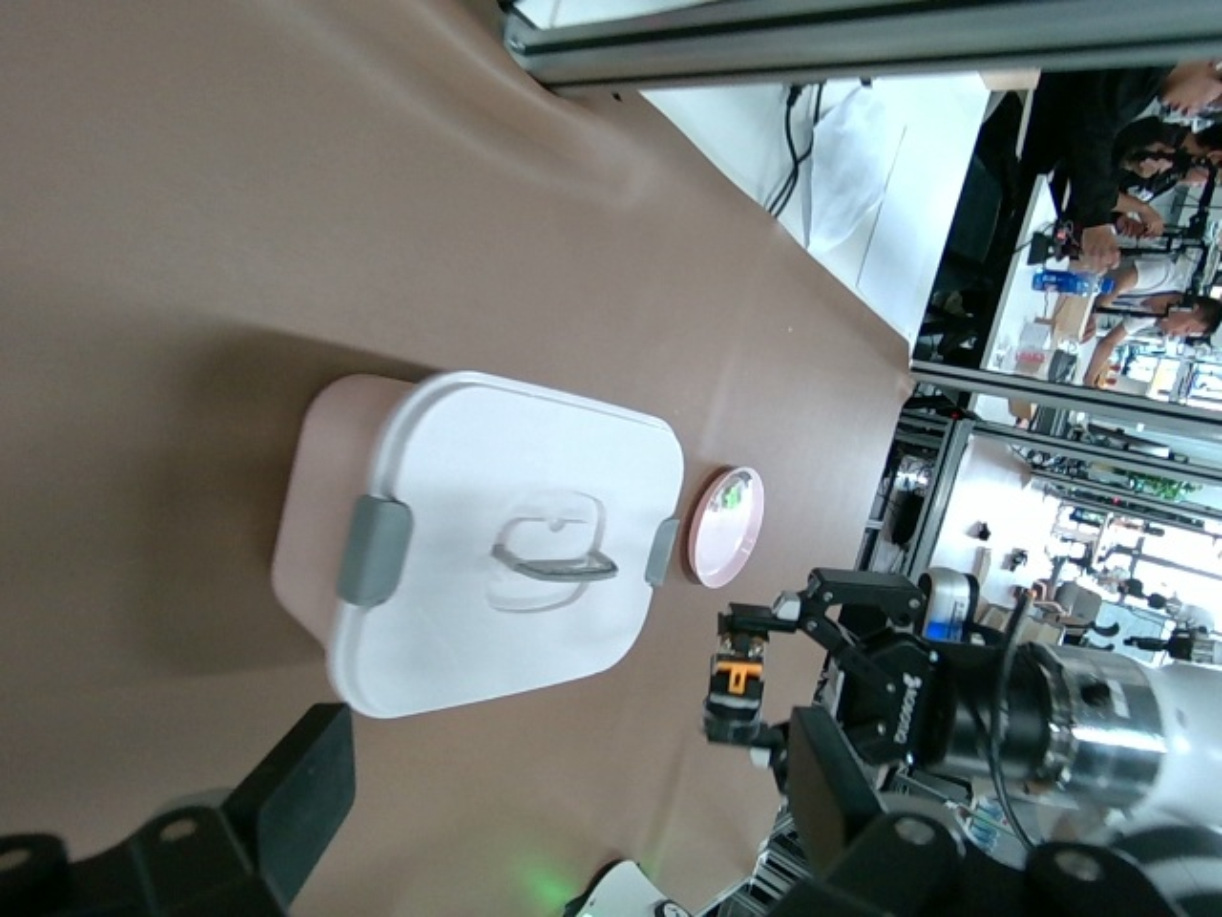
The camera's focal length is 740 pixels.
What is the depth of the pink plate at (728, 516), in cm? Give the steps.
True span ≈ 18.2 cm
Edge pixels: (711, 587), (739, 468)
Apparent span = √((739 − 711)² + (587 − 468)²) = 122 px
Depth = focal length × true span / apparent span = 740 × 18.2 / 122 = 110.4 cm
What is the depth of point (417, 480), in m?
0.452
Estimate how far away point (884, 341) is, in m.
1.436
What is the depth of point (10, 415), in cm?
41.4
